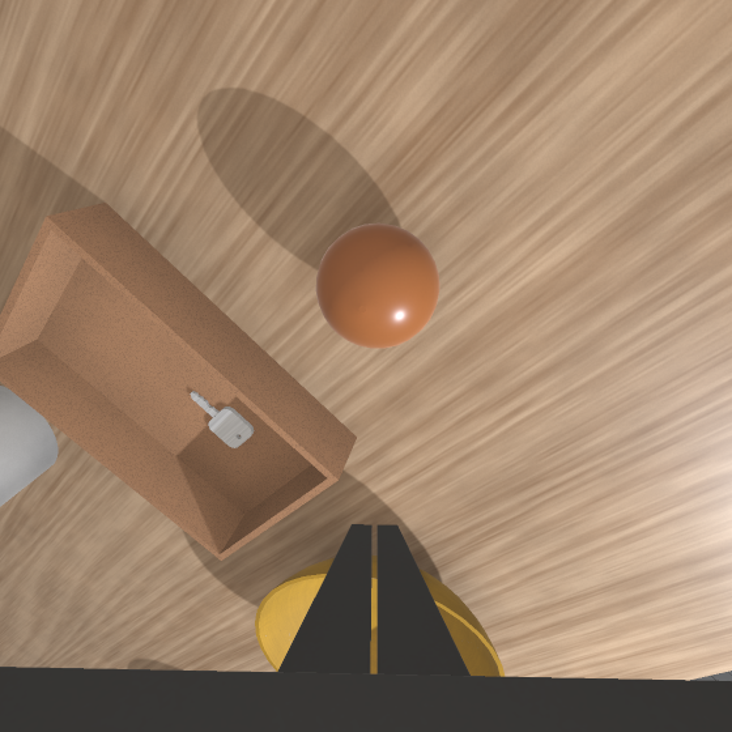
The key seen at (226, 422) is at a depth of 0.311m.
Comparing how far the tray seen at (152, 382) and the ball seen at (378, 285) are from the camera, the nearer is the ball.
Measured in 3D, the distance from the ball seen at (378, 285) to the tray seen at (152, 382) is 0.199m.
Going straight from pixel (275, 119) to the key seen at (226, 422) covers 0.185m.
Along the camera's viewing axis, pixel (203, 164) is 0.239m out.
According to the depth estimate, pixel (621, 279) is 0.216m from the camera.
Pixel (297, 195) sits 0.235m from the camera.
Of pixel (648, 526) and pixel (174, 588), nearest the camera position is pixel (648, 526).
